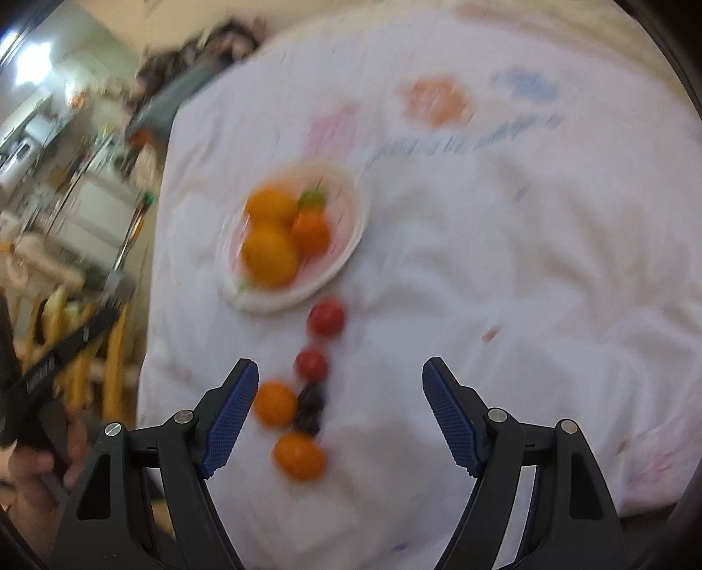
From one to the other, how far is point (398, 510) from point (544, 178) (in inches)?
11.79

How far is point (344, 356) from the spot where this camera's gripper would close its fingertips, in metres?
0.096

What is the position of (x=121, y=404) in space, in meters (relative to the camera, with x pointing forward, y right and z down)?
(0.984, -1.153, 0.596)

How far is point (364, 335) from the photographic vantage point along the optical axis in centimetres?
22.2

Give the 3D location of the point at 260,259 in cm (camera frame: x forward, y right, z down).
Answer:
(24.7, -7.5, -3.0)

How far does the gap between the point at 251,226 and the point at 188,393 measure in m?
0.208

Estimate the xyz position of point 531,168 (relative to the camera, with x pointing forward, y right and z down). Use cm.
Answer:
(19.3, 18.5, -11.9)

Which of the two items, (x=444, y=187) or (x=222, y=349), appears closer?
(x=444, y=187)

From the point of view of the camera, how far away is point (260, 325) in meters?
0.270

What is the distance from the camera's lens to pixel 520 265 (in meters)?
0.186

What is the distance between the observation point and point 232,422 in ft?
0.280

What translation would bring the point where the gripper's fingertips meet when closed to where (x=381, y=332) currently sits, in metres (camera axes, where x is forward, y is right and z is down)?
(0.086, 0.032, -0.004)

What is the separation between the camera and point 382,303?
223 mm

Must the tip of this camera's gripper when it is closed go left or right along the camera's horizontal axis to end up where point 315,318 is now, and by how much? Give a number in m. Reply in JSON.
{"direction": "left", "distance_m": 0.022}

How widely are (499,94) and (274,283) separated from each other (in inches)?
15.03

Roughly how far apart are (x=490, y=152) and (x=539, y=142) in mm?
62

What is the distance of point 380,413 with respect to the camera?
0.180 meters

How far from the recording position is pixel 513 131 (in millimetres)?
219

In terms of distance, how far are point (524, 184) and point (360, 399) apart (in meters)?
0.241

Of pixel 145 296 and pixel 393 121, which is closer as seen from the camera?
pixel 393 121

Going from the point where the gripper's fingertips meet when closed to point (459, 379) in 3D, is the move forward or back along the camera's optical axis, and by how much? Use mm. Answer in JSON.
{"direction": "forward", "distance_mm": 38}

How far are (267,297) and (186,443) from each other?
0.211 meters

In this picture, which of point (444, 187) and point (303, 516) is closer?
point (303, 516)

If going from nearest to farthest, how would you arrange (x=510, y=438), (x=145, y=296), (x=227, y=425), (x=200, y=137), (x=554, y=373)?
(x=510, y=438), (x=227, y=425), (x=554, y=373), (x=200, y=137), (x=145, y=296)

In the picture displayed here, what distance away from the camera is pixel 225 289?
28.2 cm

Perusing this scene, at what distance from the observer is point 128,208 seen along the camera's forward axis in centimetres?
197.5

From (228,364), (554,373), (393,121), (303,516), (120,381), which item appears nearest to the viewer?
(554,373)
